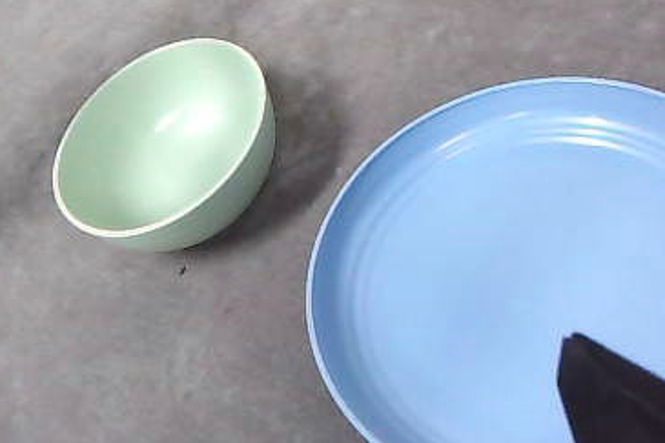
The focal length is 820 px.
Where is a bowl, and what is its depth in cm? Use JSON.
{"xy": [163, 157], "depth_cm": 51.7}
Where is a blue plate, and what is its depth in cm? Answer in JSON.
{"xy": [540, 212], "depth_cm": 37.9}
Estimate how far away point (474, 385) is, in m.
0.348
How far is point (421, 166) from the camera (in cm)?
41.5
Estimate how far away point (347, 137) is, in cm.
46.5
